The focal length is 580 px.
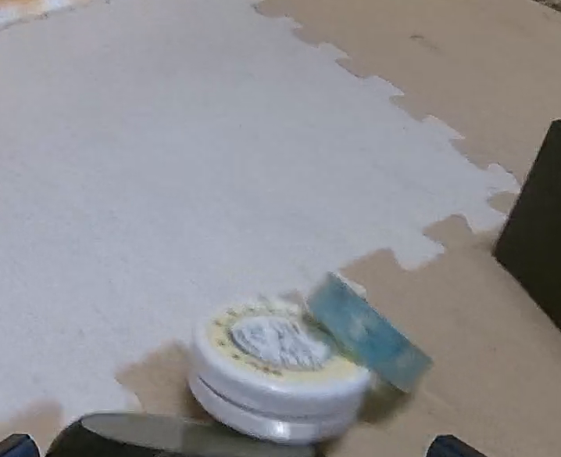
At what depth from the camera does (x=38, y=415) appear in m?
0.163

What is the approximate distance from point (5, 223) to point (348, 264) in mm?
142

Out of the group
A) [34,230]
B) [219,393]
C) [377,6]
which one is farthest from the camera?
[377,6]

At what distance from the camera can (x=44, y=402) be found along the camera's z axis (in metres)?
0.167

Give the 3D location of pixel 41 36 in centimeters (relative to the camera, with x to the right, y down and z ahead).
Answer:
(-15.4, -13.1, 34.8)

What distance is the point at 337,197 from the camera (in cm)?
25.9

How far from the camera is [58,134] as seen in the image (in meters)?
0.269

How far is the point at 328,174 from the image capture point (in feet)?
0.889

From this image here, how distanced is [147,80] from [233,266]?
147 millimetres

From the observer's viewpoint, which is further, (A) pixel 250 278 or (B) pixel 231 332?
(A) pixel 250 278

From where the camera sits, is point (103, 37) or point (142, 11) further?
point (142, 11)

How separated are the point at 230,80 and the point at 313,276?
14.9 centimetres

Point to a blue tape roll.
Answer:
[363, 332]

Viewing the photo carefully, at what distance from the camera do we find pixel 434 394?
0.190m

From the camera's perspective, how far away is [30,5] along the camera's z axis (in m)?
0.365

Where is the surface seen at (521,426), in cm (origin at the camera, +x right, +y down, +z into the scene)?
(8.6, 6.7, 18.4)

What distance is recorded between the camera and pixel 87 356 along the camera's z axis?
182mm

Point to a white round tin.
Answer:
(280, 363)
